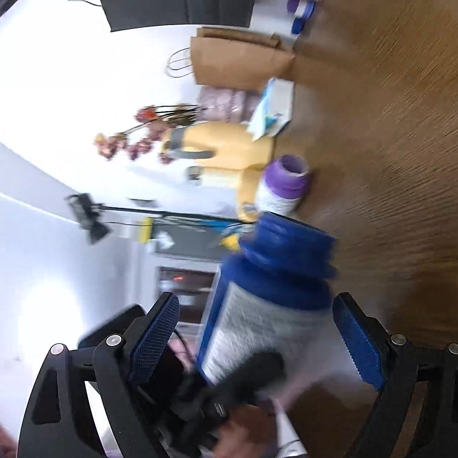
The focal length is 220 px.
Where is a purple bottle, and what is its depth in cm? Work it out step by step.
Location: (282, 188)
Edges: (260, 180), (307, 188)
Apparent size = √((307 - 260)² + (188 - 180)²) = 48 px
Actual size ≈ 6.4 cm
Depth = focal length × actual size / apparent size = 220 × 6.4 / 48 = 29.3 cm
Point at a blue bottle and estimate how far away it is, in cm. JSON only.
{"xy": [272, 298], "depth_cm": 9.4}
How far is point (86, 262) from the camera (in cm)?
233.0
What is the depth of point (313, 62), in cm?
28.5
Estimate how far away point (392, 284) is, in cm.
12.2
